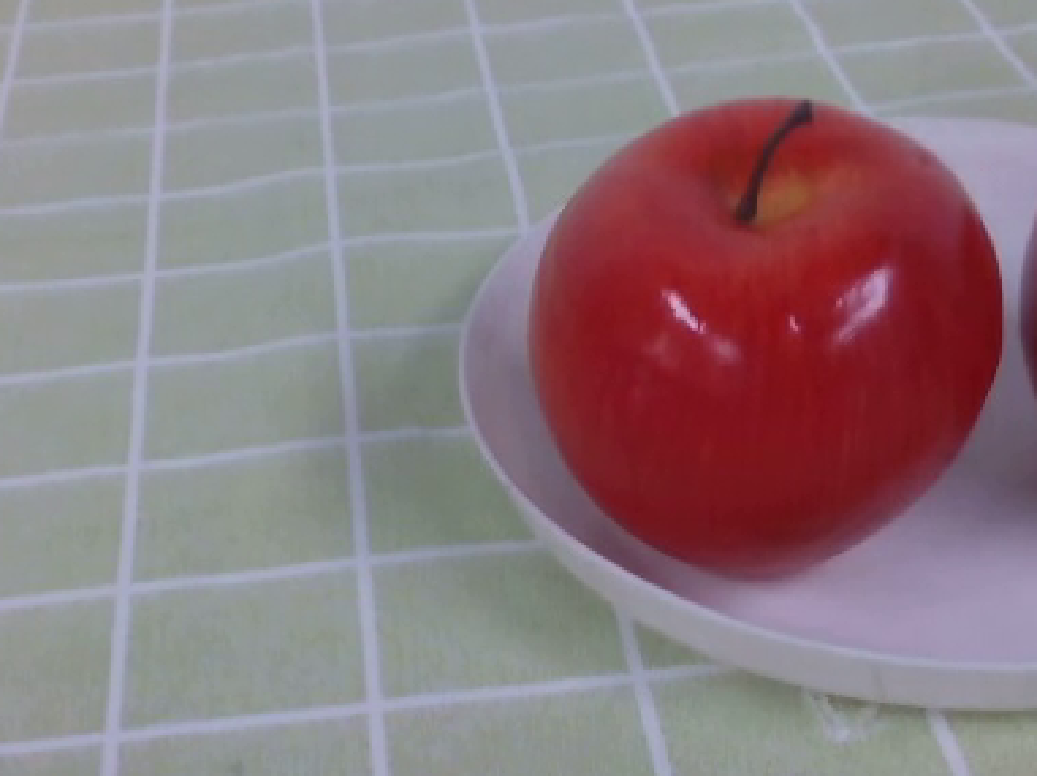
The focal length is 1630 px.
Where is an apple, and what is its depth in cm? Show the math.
Location: (766, 329)
Edge pixels: (566, 462), (968, 194)
Size in the image = √((968 - 566)² + (462 - 194)²) = 483 px
Actual size ≈ 8.1 cm
Depth = focal length × actual size / size in the image = 1630 × 8.1 / 483 = 27.3 cm
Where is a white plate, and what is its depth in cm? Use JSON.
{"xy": [959, 628], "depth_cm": 29.6}
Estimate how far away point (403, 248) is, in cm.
41.5
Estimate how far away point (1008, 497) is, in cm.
32.0
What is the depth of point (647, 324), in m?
0.269
